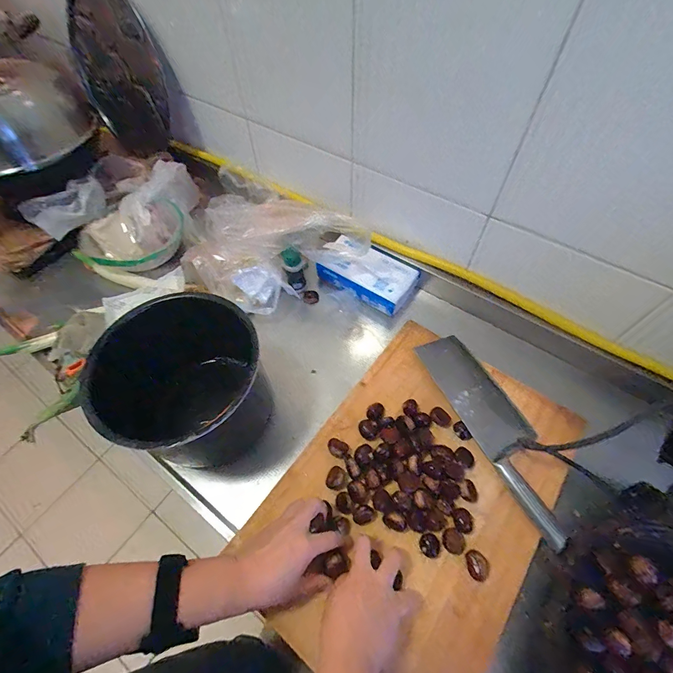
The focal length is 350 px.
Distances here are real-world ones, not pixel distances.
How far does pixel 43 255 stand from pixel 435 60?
0.840 metres

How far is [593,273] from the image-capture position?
0.530 meters

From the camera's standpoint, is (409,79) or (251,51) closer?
(409,79)

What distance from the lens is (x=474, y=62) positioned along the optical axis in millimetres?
638

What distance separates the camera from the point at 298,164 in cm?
80.4

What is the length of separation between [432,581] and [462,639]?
61mm

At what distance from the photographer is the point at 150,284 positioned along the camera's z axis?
0.683 meters

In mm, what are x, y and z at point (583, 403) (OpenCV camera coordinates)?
(369, 99, 527)

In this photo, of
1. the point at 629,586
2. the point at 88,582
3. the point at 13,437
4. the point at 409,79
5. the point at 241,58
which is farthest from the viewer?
the point at 13,437

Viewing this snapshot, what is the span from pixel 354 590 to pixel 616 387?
0.444m

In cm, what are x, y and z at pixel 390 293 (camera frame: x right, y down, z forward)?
(9.6, -7.8, 63.0)

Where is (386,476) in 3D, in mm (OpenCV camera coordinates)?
(68, 191, 479)

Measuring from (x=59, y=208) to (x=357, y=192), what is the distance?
564 millimetres

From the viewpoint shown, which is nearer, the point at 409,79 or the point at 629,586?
the point at 629,586

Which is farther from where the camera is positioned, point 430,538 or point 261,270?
point 261,270

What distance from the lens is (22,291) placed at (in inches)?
28.65

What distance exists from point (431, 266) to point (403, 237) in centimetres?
7.3

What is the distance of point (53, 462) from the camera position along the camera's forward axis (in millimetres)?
1428

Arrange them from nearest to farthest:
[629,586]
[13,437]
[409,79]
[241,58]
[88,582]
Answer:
1. [88,582]
2. [629,586]
3. [409,79]
4. [241,58]
5. [13,437]

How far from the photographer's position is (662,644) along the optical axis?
1.222 feet

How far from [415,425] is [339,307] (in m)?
0.266

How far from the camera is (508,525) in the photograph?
461 mm

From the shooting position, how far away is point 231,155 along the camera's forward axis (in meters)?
0.916
